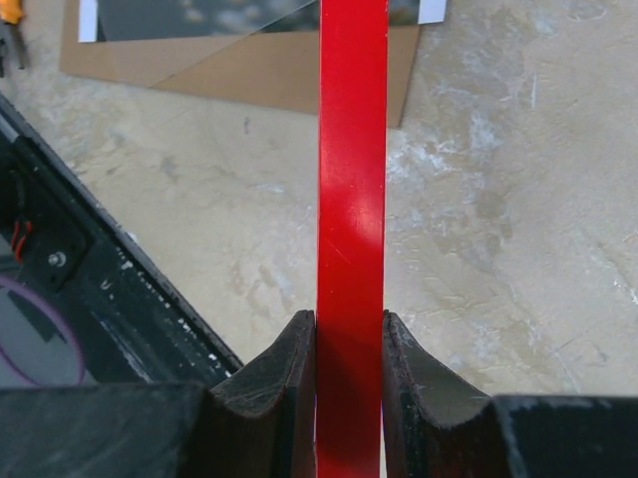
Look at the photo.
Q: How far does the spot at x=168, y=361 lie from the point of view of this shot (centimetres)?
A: 38.2
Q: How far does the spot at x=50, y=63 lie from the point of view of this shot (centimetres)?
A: 40.7
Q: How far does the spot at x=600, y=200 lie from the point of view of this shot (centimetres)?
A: 24.5
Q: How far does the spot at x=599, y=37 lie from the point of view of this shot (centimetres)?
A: 23.9
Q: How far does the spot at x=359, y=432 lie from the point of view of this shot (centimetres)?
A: 13.2
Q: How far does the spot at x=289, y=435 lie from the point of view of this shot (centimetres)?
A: 7.9
